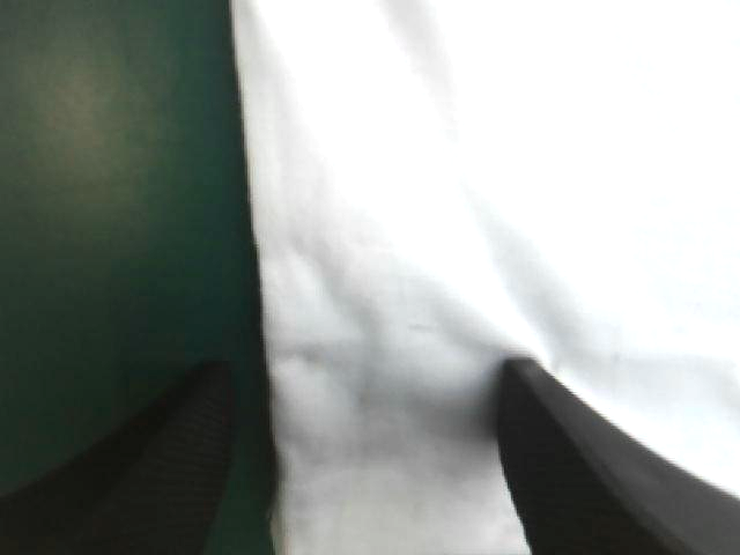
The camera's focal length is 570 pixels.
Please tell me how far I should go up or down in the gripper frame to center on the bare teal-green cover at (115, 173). up 4.8cm
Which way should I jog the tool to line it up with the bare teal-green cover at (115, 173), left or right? left
